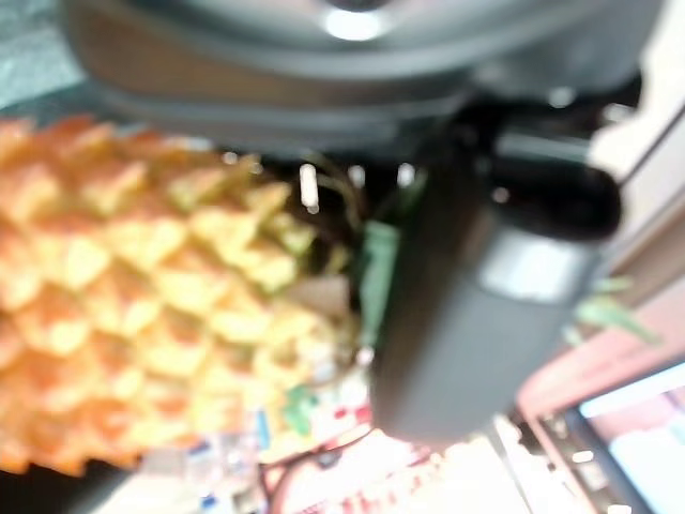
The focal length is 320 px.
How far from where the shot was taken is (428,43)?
1.56 inches

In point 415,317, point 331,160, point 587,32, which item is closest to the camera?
point 587,32

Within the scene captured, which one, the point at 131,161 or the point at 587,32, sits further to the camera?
the point at 131,161

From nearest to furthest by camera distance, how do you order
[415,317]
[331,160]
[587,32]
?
[587,32]
[415,317]
[331,160]

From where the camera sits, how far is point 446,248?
2.15 inches

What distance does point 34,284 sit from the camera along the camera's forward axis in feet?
0.253

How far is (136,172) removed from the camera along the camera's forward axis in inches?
3.31

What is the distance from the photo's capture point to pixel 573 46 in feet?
0.137

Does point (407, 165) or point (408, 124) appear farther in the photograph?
point (407, 165)

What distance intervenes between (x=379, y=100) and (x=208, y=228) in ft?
0.197

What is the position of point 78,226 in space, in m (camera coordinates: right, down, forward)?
(-0.067, -0.010, 0.077)

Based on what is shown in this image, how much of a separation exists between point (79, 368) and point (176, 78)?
7.9 centimetres

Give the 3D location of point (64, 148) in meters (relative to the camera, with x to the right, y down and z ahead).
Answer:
(-0.079, -0.033, 0.086)

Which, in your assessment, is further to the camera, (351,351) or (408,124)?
(351,351)

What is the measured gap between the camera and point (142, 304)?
82 millimetres

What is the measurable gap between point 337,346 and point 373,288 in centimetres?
2.1

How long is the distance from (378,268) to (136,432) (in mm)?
84

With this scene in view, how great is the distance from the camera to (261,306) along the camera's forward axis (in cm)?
8.9

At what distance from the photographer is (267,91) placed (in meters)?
0.045

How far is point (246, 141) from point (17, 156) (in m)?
0.071

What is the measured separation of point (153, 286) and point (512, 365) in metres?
0.087

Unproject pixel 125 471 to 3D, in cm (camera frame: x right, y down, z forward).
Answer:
(-9.8, 8.4, 13.5)

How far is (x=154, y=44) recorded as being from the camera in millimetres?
41
